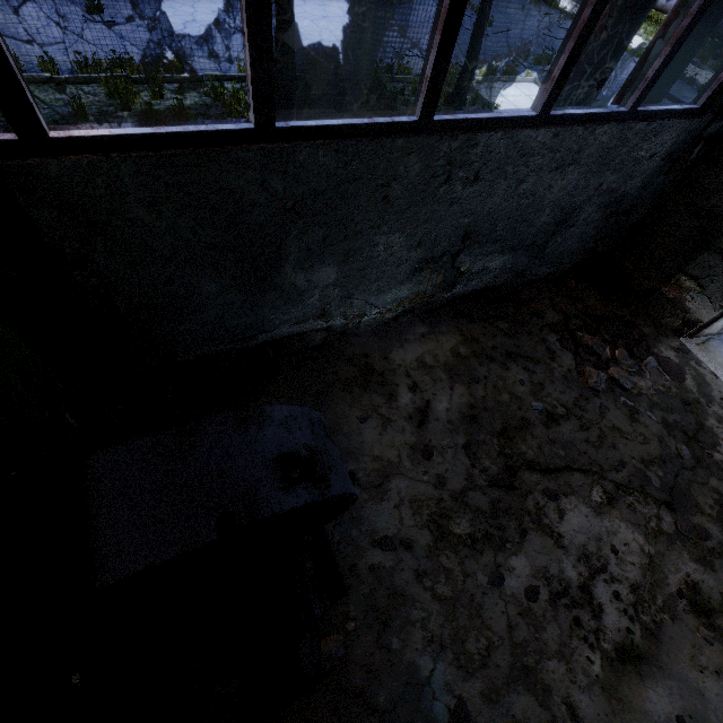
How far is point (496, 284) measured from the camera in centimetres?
563

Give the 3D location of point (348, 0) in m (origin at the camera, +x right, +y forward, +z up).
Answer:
(-0.50, 13.95, 13.93)

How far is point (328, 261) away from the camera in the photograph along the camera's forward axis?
3.67 meters

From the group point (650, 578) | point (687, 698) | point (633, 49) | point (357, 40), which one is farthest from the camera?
point (633, 49)

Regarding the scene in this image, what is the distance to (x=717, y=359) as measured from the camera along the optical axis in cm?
612

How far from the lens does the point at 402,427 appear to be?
4.38 metres

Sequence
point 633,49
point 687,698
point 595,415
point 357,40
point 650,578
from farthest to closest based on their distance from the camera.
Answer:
1. point 633,49
2. point 357,40
3. point 595,415
4. point 650,578
5. point 687,698

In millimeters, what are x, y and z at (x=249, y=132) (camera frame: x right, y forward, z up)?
(-756, 2432, 1539)

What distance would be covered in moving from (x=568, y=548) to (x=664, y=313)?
4674 millimetres

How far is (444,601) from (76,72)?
1188 centimetres

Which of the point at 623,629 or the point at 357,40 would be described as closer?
the point at 623,629

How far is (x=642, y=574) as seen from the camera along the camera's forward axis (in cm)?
389

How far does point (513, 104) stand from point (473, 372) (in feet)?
33.7

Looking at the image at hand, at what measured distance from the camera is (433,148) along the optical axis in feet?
10.2

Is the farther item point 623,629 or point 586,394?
point 586,394

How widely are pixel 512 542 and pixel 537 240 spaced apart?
3932mm

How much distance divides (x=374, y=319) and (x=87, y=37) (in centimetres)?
1073

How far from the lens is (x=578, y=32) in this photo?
9.40 feet

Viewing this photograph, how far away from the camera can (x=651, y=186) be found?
5227 millimetres

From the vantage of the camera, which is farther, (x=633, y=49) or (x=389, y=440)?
(x=633, y=49)

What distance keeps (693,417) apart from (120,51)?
13.9 meters

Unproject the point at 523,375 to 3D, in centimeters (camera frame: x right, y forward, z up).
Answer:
(230, 512, -20)

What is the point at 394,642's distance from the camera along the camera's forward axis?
10.6 ft
